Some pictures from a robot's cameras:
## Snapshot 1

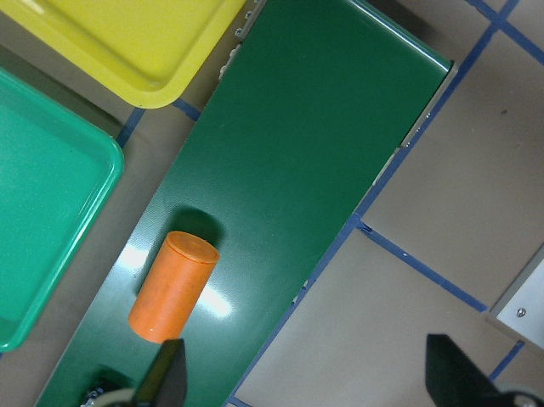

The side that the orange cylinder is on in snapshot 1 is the left.
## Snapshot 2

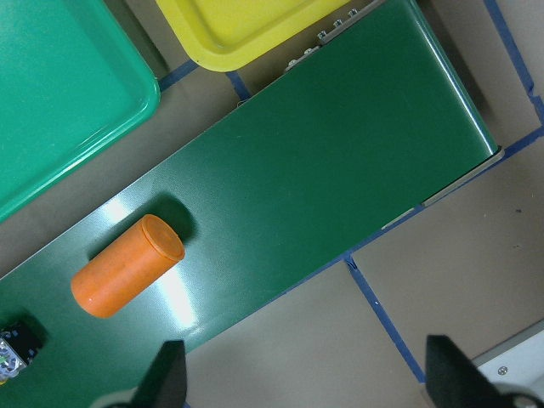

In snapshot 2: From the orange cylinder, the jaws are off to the right as seen in the photo.
